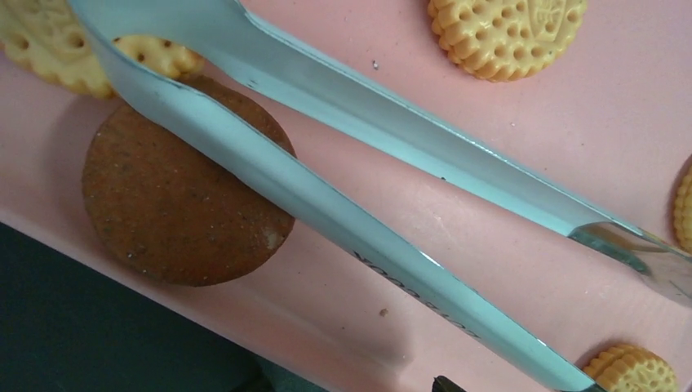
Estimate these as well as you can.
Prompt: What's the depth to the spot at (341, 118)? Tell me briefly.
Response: I'd say 0.081 m.

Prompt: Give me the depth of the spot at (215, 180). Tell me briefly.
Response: Roughly 0.074 m.

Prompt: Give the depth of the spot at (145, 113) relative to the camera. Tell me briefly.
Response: It's roughly 0.067 m from the lens.

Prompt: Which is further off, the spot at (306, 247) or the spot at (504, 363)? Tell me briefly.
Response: The spot at (504, 363) is the farther one.

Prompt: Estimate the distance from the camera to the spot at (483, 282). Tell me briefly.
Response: 0.119 m, roughly.

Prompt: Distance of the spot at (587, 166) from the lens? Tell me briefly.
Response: Depth: 0.122 m.

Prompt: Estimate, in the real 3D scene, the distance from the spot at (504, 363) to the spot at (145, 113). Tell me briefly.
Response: The distance is about 0.138 m.

